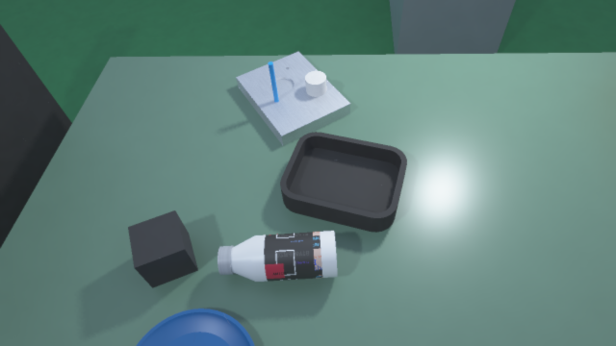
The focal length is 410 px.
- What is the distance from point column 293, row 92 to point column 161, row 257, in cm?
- 30 cm.
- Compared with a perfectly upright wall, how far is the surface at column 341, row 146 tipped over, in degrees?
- 1°.
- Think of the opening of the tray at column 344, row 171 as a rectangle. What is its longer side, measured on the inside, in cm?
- 13 cm.
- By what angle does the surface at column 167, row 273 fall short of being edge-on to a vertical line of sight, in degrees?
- 0°.
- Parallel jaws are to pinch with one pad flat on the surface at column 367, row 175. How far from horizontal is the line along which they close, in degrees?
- 90°.
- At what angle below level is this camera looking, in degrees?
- 52°.
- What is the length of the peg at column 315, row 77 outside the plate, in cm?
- 2 cm.
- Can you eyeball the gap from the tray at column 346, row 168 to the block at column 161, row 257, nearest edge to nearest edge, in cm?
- 12 cm.
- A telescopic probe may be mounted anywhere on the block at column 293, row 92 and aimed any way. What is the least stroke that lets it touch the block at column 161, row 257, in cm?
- 17 cm.
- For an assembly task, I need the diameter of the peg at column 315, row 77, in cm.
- 3 cm.
